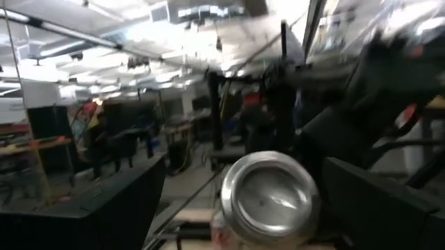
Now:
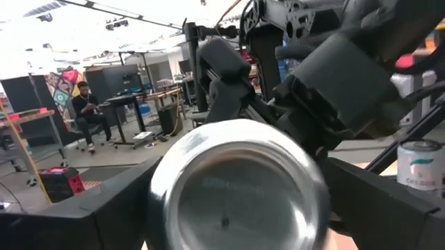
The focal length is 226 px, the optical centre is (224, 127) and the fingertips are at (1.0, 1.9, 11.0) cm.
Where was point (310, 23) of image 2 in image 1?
[320, 95]
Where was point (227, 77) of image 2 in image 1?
[260, 130]
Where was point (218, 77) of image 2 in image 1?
[254, 129]
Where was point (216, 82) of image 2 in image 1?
[252, 132]
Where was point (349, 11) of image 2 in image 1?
[348, 94]
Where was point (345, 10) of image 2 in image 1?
[346, 91]
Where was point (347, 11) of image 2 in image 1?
[346, 93]
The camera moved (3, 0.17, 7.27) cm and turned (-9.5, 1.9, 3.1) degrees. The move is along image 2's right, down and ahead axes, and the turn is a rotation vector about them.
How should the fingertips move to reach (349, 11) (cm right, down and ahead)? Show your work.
In image 1: (348, 94)
Lens distortion: small
With the camera's turn undone = (348, 94) rotated by (9.5, -1.9, -3.1) degrees = (340, 49)
Shift in y = 49 - 11 = 38 px
Pixels from centre = 49 - 127 = -78 px
Depth = (focal length * move down - pixels from centre * move ahead) / shift = (226 * 0.17 - (-78) * 7.27) / 38 = (38.42 - (-567.06)) / 38 = 605.48 / 38 = 15.9 cm
Right of the camera: about 8.9 cm
Down from the camera: about -8.3 cm
From the fingertips = (right, down, depth) - fingertips = (8.9, -8.3, 15.9) - (1.0, 1.9, 11.0) = (7.9, -10.2, 4.9) cm
Would the fingertips close on that exact spot? no
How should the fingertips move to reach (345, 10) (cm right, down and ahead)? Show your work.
In image 1: (346, 91)
Lens distortion: small
With the camera's turn undone = (346, 91) rotated by (9.5, -1.9, -3.1) degrees = (338, 46)
Shift in y = 46 - 10 = 36 px
Pixels from centre = 46 - 127 = -81 px
Depth = (focal length * move down - pixels from centre * move ahead) / shift = (226 * 0.17 - (-81) * 7.27) / 36 = (38.42 - (-588.87)) / 36 = 627.29 / 36 = 17.4 cm
Right of the camera: about 9.5 cm
Down from the camera: about -9.1 cm
From the fingertips = (right, down, depth) - fingertips = (9.5, -9.1, 17.4) - (1.0, 1.9, 11.0) = (8.5, -11.0, 6.4) cm
Would the fingertips close on that exact spot? no
